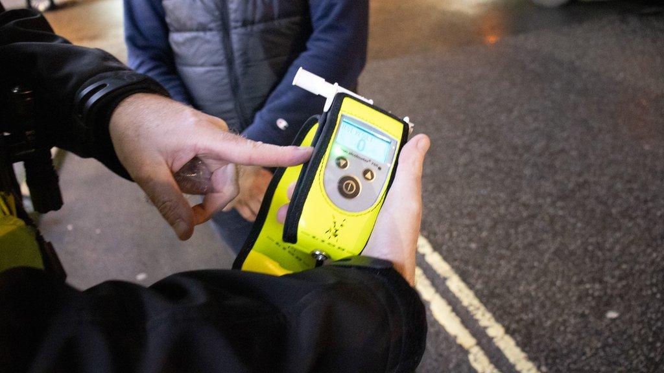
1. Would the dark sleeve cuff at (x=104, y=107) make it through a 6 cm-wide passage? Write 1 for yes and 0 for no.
0
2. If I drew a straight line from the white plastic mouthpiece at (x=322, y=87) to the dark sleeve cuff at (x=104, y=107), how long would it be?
20.7 cm.
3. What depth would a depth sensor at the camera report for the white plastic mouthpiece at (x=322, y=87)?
57.3 cm.
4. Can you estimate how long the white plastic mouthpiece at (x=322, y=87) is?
8.1 cm.
